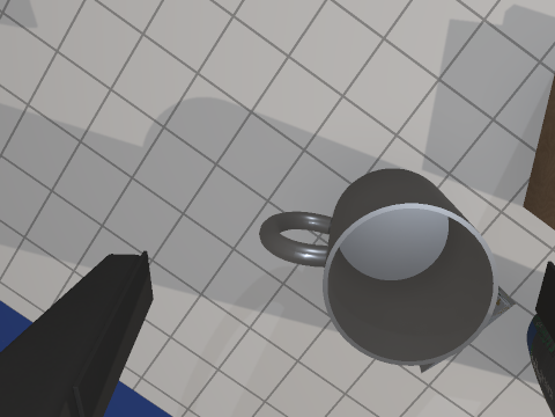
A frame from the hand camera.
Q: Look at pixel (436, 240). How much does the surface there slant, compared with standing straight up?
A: 90 degrees.
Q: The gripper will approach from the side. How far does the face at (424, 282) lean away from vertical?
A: 1 degree.
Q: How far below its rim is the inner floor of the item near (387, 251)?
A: 9.2 cm.
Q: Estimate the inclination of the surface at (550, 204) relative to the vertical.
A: 0 degrees.
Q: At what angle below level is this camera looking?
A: 74 degrees.
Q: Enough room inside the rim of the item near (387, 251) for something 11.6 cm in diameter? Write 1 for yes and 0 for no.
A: 0
